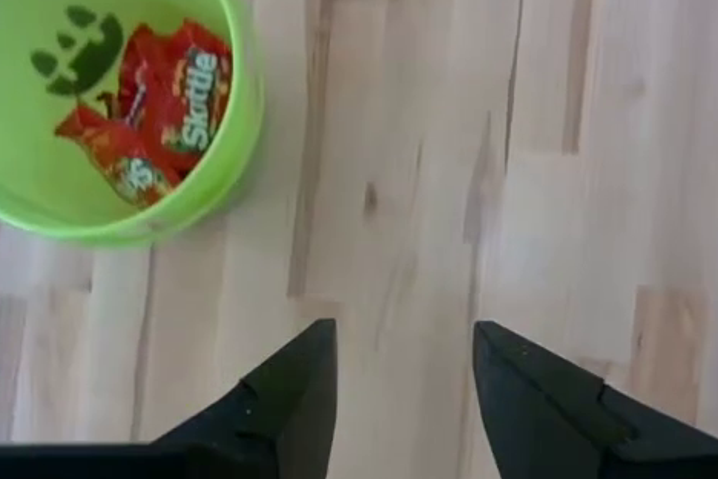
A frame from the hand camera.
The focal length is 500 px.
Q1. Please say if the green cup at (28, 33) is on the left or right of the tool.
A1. left

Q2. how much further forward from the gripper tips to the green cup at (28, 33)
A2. approximately 7.2 in

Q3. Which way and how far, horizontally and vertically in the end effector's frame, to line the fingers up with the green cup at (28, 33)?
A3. left 7.3 in / up 3.0 in

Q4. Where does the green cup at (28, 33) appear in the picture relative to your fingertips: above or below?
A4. above

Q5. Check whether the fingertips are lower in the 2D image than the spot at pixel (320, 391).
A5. no

